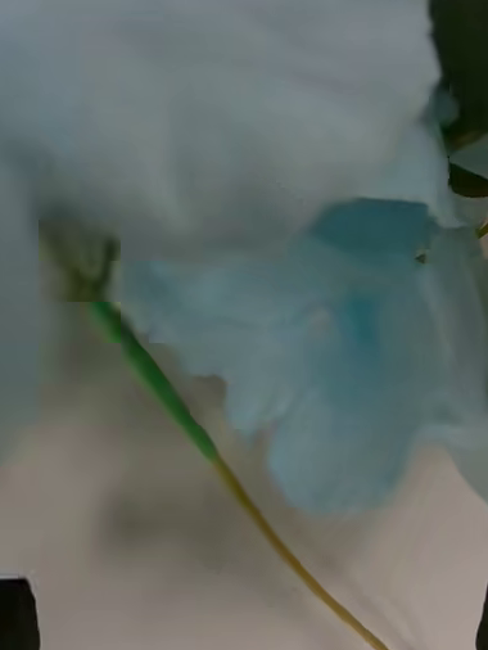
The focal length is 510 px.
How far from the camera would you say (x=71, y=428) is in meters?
0.129

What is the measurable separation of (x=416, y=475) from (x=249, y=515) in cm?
5.2

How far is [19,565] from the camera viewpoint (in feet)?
0.443

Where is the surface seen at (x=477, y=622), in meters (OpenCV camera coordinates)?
(0.082, 0.104, 0.169)

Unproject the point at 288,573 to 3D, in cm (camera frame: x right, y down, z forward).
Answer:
(1.4, 7.6, 15.0)

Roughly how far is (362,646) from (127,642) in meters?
0.077

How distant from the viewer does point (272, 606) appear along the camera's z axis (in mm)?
152

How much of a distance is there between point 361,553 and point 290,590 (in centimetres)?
2.5

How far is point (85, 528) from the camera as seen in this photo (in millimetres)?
136

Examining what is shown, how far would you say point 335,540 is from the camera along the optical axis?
15.0cm

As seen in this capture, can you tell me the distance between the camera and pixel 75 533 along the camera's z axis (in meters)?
0.136

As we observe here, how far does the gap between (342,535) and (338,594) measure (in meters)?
0.022

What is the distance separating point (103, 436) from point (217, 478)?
33 mm

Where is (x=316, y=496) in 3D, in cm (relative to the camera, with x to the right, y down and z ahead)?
(2.1, 5.0, 14.4)

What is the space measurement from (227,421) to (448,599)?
0.338 feet

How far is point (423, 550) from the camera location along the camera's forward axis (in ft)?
0.516

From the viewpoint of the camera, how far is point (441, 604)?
6.44 inches

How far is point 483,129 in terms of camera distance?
0.131 meters
